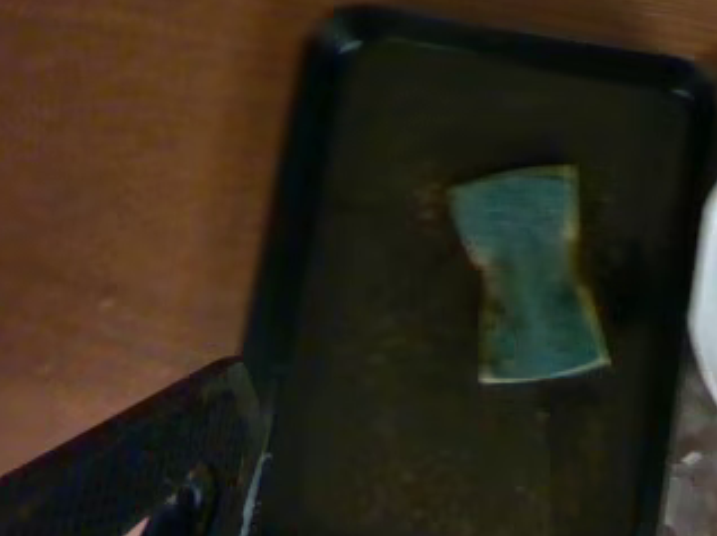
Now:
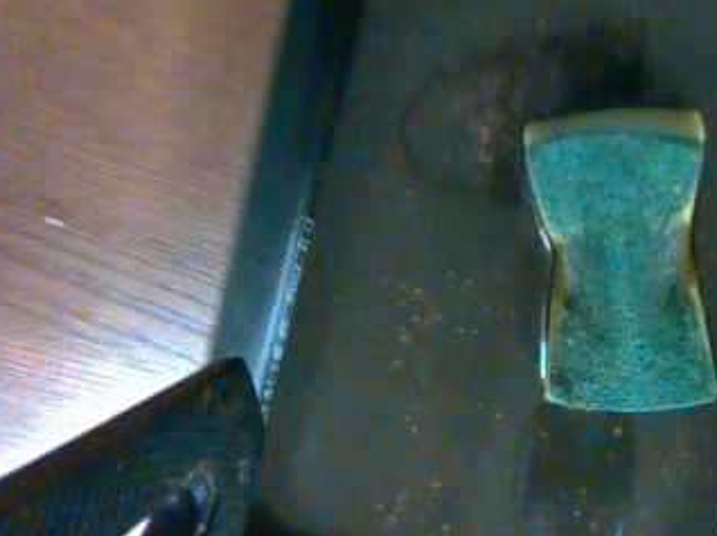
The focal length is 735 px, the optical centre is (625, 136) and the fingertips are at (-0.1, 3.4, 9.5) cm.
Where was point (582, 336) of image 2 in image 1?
[502, 328]
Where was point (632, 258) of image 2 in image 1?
[531, 264]
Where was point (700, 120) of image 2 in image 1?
[574, 168]
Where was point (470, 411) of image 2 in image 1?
[430, 409]
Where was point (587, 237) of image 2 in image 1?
[498, 255]
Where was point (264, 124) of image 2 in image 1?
[270, 207]
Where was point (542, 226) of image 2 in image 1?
[469, 257]
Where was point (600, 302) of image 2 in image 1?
[512, 300]
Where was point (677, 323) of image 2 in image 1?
[571, 309]
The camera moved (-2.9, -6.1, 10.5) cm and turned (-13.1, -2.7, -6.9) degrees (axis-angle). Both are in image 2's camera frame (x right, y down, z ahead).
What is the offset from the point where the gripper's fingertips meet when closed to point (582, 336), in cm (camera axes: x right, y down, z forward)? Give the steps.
Match in image 1: (502, 328)
Lens distortion: small
Corrected for the turn = (502, 328) rotated by (13.1, 2.7, 6.9) degrees = (529, 142)
Shift in y = 142 − 336 = -194 px
Pixels from centre = 142 − 136 = 6 px
Depth = (focal length × move down − pixels from centre × move ahead) / shift = (735 × (-6.1) − 6 × 10.5) / (-194) = (-4483.5 − 63) / (-194) = -4546.5 / (-194) = 23.4 cm
Right of the camera = (x − centre x) × depth / focal length = (582 − 625) × 23.4 / 735 = -1.4 cm
Down from the camera = (y − centre y) × depth / focal length = (336 − 136) × 23.4 / 735 = 6.4 cm
Offset = (right, down, depth) − fingertips = (-1.4, 6.4, 23.4) − (-0.1, 3.4, 9.5) = (-1.3, 3.0, 13.9) cm
Between the fingers? no
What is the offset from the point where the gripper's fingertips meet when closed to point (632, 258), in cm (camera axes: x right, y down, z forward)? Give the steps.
Match in image 1: (531, 264)
Lens distortion: small
Corrected for the turn = (531, 264) rotated by (13.1, 2.7, 6.9) degrees = (563, 85)
Shift in y = 85 − 258 = -173 px
Pixels from centre = 85 − 136 = -51 px
Depth = (focal length × move down − pixels from centre × move ahead) / shift = (735 × (-6.1) − (-51) × 10.5) / (-173) = (-4483.5 − (-535.5)) / (-173) = -3948 / (-173) = 22.8 cm
Right of the camera = (x − centre x) × depth / focal length = (632 − 625) × 22.8 / 735 = 0.2 cm
Down from the camera = (y − centre y) × depth / focal length = (258 − 136) × 22.8 / 735 = 3.8 cm
Offset = (right, down, depth) − fingertips = (0.2, 3.8, 22.8) − (-0.1, 3.4, 9.5) = (0.3, 0.4, 13.3) cm
Between the fingers? no
